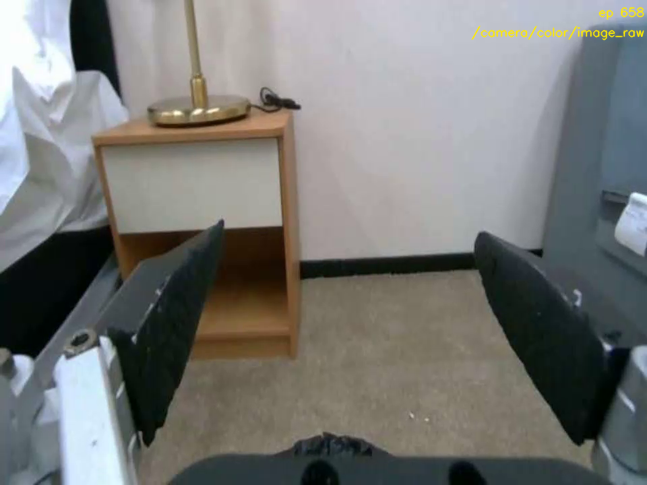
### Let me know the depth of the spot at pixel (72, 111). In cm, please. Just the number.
71.0

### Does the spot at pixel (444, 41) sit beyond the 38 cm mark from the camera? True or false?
True.

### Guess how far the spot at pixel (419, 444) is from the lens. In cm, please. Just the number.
64.7

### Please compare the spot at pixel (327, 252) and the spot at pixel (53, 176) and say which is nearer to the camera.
spot at pixel (53, 176)

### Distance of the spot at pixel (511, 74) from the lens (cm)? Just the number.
96.3

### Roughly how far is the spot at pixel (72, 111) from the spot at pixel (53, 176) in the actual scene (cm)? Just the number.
28.4

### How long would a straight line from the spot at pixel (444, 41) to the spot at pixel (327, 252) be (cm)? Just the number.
59.5

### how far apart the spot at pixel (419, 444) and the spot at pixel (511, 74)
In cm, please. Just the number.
83.0

